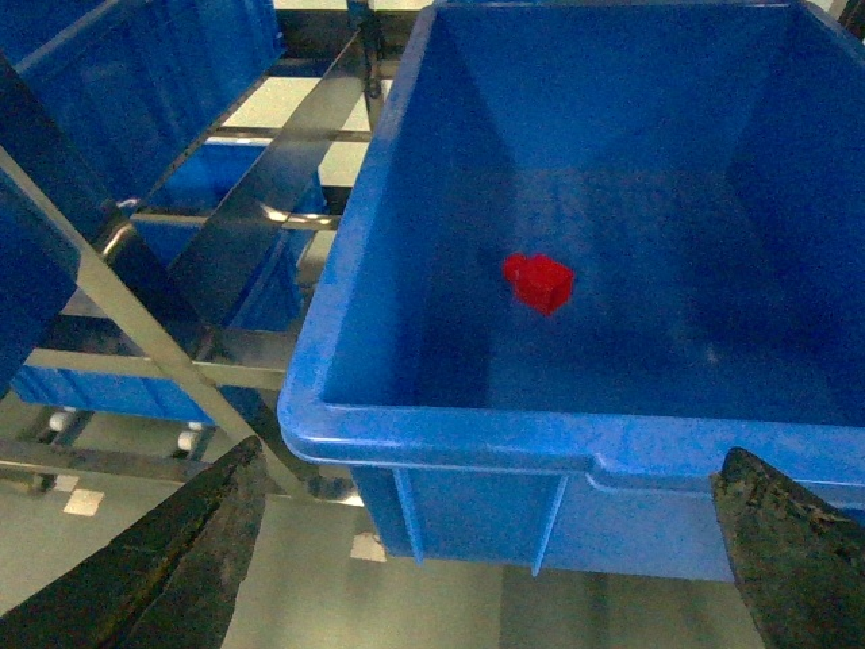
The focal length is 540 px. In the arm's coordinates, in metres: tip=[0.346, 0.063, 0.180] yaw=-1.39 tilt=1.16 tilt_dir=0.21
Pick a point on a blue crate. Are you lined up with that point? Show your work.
Blue crate: pixel (541, 446)
Spot straight below the gripper: (487, 638)
Offset right in the picture ≈ 0.020 m
Offset up in the picture ≈ 0.038 m
Picture right, in the arm's axes = (cos(yaw), sin(yaw)) = (cos(-1.39), sin(-1.39)) = (0.180, -0.984)
Picture up, in the arm's axes = (-sin(yaw), cos(yaw)) = (0.984, 0.180)
Move = offset right · picture right + offset up · picture up = 0.020 · (0.180, -0.984) + 0.038 · (0.984, 0.180) = (0.041, -0.013) m
New position = tip + move = (0.346, 0.063) + (0.041, -0.013) = (0.387, 0.050) m
Distance to move = √(0.041² + (-0.013)²) = 0.043 m
Lined up (within 0.02 m)? 0.043 ≥ 0.02, so no
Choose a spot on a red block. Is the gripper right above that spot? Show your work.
Red block: pixel (539, 281)
Spot straight below the gripper: (487, 638)
Offset right in the picture ≈ 0.053 m
Offset up in the picture ≈ 0.262 m
Picture right, in the arm's axes = (cos(yaw), sin(yaw)) = (cos(-1.39), sin(-1.39)) = (0.180, -0.984)
Picture up, in the arm's axes = (-sin(yaw), cos(yaw)) = (0.984, 0.180)
Move = offset right · picture right + offset up · picture up = 0.053 · (0.180, -0.984) + 0.262 · (0.984, 0.180) = (0.267, -0.005) m
New position = tip + move = (0.346, 0.063) + (0.267, -0.005) = (0.613, 0.058) m
Distance to move = √(0.267² + (-0.005)²) = 0.267 m
Lined up (within 0.02 m)? 0.267 ≥ 0.02, so no
